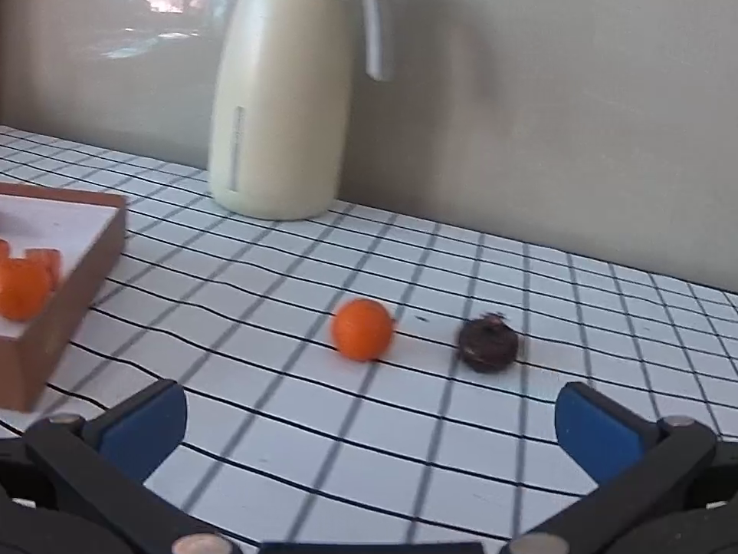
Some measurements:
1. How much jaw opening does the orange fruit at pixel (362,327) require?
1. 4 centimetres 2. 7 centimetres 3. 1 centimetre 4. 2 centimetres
1
